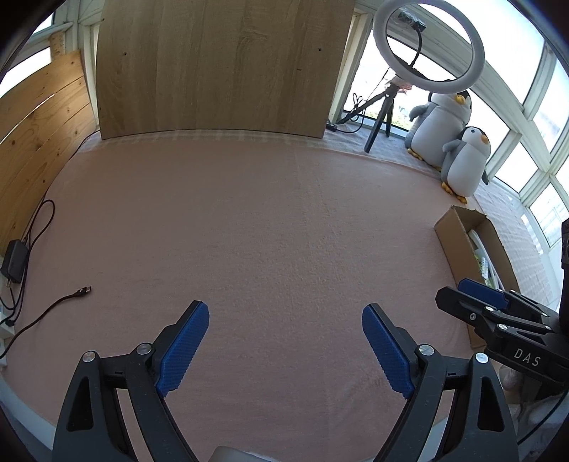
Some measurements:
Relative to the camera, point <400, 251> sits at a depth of 0.31 m.
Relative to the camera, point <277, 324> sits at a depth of 0.22 m.
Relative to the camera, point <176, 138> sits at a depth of 0.38 m.
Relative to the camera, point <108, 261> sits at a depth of 0.22 m.
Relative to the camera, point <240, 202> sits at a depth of 0.31 m.
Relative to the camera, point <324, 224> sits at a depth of 0.31 m.
